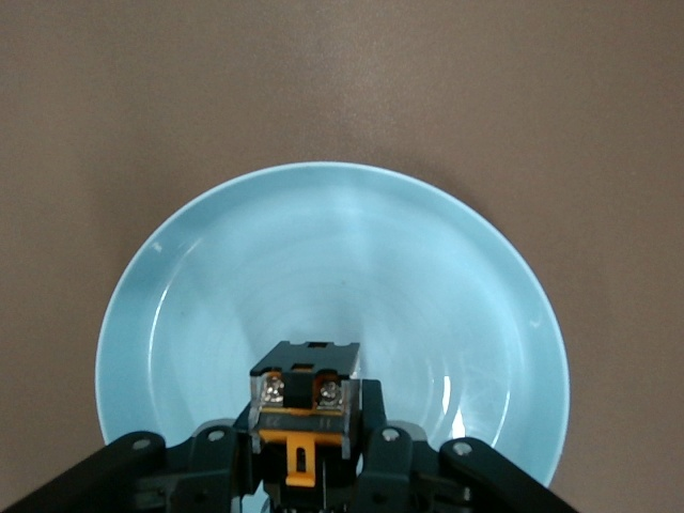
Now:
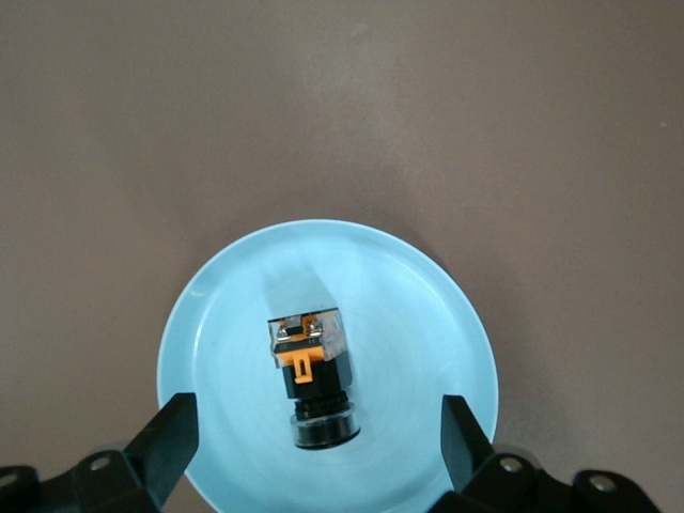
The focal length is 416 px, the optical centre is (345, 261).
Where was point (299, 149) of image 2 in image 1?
[335, 57]
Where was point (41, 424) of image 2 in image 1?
out of view
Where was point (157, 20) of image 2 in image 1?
out of view
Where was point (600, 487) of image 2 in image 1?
on the gripper
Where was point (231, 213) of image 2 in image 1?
[224, 137]
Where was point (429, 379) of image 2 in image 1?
[465, 394]
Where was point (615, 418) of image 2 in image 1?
out of view
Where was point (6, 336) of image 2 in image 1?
out of view
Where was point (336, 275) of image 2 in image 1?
[363, 244]
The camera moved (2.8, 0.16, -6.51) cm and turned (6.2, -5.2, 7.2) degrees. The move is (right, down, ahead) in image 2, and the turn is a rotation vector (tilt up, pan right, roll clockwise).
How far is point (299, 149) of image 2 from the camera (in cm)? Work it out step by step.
Same point in image 1: (335, 57)
Lens distortion: small
Without the rotation = (335, 57) rotated by (-6.2, 5.2, -7.2) degrees = (351, 111)
Shift in x = 351 - 299 = 52 px
Pixels from centre = 351 - 345 = 6 px
Depth = (focal length * move right - pixels from centre * move ahead) / shift = (416 * 2.8 - 6 * (-6.51)) / 52 = (1164.8 - (-39.06)) / 52 = 1203.86 / 52 = 23.2 cm
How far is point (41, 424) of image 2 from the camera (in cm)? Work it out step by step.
Same point in image 1: out of view, so can't triangulate
Estimated depth: about 26.3 cm
